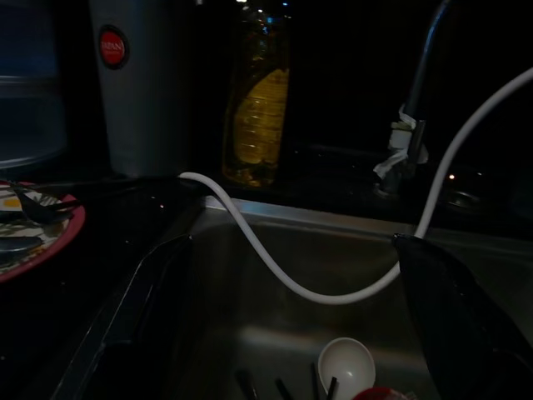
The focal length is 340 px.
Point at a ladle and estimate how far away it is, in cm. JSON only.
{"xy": [346, 365], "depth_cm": 45.1}
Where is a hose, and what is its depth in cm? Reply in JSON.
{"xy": [275, 266], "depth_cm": 43.1}
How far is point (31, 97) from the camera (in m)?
0.423
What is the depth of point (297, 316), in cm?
48.9
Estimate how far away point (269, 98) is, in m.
0.471
